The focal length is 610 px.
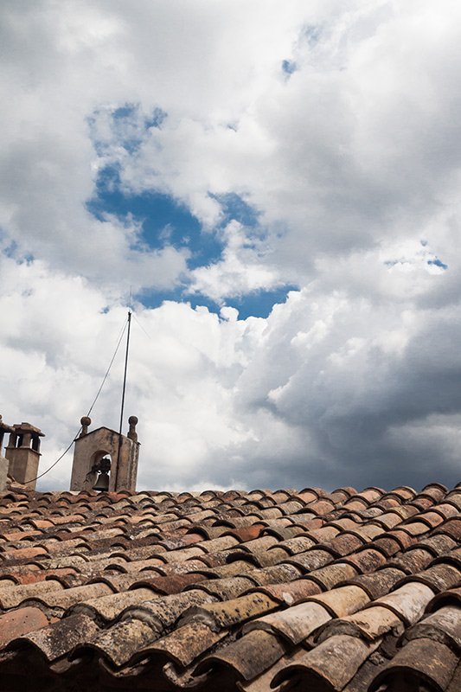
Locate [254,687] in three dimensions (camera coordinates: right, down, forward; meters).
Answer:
(0.10, 1.45, 2.60)

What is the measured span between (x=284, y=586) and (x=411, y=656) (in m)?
1.37

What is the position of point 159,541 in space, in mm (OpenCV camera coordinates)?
(-646, 1786, 5570)

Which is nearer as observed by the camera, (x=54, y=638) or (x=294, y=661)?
(x=294, y=661)

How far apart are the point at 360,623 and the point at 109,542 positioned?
3460 mm

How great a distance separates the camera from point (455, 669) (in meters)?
2.51

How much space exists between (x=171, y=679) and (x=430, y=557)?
2.51m

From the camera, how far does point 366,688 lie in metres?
2.50

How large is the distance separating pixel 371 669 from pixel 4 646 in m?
1.92

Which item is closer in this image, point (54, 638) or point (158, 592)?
point (54, 638)

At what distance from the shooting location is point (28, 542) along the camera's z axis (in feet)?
19.7

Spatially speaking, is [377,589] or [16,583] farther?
[16,583]

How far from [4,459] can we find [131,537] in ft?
16.0

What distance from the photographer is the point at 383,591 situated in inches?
148

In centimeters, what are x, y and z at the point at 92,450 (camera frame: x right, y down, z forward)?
(-282, 212, 1245)

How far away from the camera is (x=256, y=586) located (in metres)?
3.83

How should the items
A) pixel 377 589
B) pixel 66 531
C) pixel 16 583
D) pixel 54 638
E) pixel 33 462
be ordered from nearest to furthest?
pixel 54 638 < pixel 377 589 < pixel 16 583 < pixel 66 531 < pixel 33 462

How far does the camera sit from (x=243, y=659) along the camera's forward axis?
262 cm

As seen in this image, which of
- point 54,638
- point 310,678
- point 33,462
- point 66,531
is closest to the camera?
point 310,678

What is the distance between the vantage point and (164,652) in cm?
276

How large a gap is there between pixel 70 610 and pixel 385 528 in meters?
3.11

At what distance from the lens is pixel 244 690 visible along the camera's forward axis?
2.55m

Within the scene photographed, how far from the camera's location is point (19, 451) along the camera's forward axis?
15.7 meters
